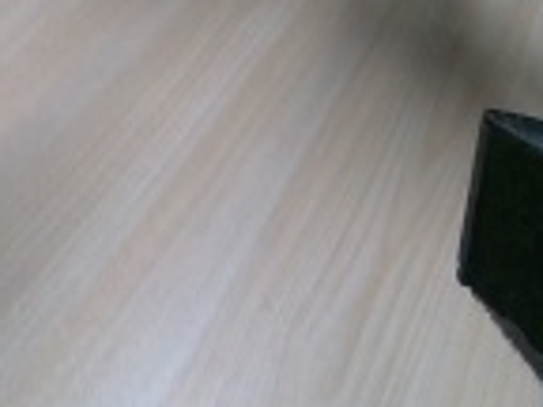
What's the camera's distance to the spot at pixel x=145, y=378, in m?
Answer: Looks like 0.188 m.
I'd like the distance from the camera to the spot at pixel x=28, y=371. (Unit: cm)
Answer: About 17.0 cm from the camera.
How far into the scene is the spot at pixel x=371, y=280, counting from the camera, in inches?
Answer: 9.8 in.
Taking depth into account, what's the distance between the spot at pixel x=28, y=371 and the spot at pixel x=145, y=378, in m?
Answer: They're about 0.029 m apart.
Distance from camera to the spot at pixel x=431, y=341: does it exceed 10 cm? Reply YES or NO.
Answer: YES
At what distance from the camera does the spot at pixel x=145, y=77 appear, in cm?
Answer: That's 22.6 cm.
